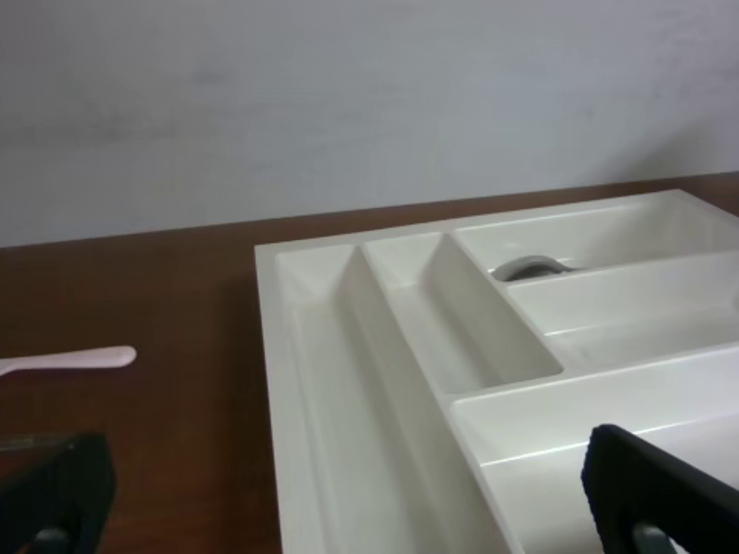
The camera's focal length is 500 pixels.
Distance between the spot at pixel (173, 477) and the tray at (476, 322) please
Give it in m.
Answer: It's about 0.236 m.
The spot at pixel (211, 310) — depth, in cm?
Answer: Roughly 44.5 cm.
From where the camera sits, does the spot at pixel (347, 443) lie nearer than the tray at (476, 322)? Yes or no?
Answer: Yes
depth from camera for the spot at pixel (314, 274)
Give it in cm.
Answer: Close to 43.7 cm.
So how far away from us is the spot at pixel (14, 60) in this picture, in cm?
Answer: It's about 48.1 cm away.
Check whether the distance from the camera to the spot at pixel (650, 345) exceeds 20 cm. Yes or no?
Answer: Yes
